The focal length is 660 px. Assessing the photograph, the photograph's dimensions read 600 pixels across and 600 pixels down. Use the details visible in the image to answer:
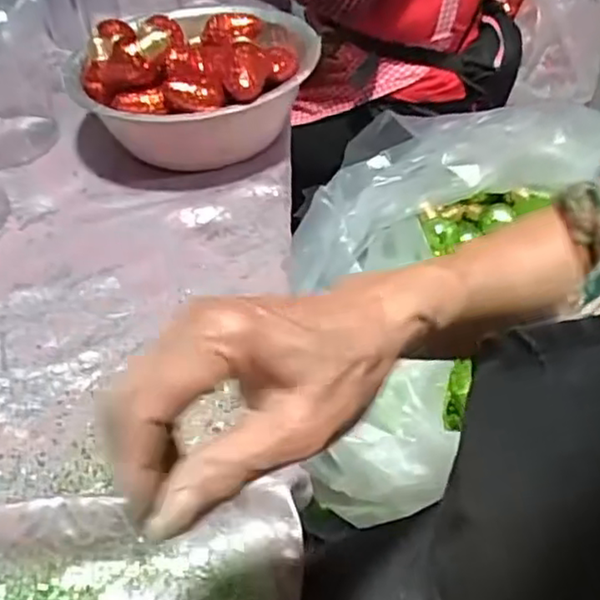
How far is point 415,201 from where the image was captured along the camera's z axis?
89.1cm

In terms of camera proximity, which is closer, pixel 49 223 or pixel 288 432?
pixel 288 432

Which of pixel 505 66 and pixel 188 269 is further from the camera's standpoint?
pixel 505 66

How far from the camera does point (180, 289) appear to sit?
616 mm

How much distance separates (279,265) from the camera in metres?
0.649

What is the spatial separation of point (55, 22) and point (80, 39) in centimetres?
4.5

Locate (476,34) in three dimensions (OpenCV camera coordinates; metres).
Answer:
(0.268, -0.405, 1.003)

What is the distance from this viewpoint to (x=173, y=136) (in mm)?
685

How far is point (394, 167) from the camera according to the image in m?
0.877

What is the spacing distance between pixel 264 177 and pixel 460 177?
0.884ft

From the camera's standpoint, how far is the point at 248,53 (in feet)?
2.184

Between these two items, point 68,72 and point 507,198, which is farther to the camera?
point 507,198

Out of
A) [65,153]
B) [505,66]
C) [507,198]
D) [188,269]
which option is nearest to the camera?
[188,269]

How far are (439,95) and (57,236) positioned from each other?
605 millimetres

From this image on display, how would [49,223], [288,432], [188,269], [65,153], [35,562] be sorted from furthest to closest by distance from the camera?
[65,153]
[49,223]
[188,269]
[35,562]
[288,432]

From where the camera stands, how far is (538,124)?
820 mm

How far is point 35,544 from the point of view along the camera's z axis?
1.417 ft

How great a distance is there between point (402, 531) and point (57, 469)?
0.254 meters

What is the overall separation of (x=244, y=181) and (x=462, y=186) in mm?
296

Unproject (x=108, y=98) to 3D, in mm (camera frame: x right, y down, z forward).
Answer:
(-214, -225, 724)

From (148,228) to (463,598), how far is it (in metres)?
0.536

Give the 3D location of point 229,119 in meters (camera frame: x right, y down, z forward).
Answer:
(-0.072, -0.184, 0.667)

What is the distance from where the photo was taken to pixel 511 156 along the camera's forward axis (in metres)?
0.823
